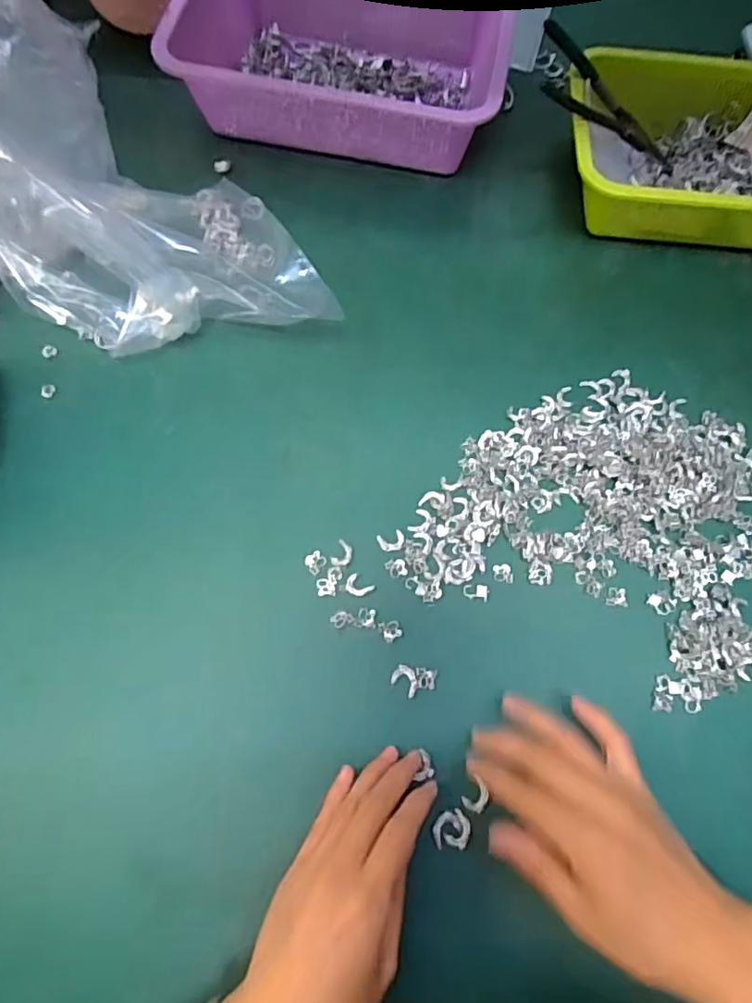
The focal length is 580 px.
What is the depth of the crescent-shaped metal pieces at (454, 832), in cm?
34.2
